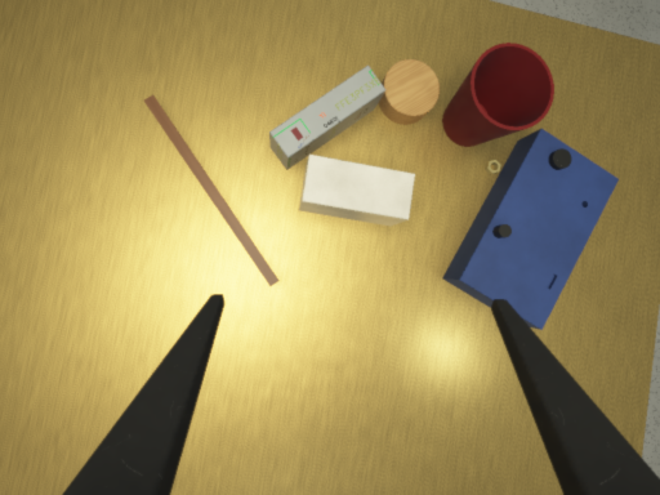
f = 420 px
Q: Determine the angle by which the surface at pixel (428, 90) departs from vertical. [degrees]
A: 90°.
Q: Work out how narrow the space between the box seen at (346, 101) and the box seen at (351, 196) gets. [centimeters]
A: 1.0 centimeters.
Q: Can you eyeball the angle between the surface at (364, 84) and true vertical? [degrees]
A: 90°.
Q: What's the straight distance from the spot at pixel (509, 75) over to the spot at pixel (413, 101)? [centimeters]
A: 8.8 centimeters.
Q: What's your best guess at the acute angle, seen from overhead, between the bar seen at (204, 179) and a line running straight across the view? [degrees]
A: 56°.
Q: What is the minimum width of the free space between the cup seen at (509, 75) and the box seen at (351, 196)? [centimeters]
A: 6.8 centimeters.
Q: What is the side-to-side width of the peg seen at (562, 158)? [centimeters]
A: 1.9 centimeters.
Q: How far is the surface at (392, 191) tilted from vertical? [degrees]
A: 90°.
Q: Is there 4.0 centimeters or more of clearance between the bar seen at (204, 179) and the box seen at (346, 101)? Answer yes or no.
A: Yes.
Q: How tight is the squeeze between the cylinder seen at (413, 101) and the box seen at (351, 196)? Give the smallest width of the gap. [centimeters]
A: 6.3 centimeters.
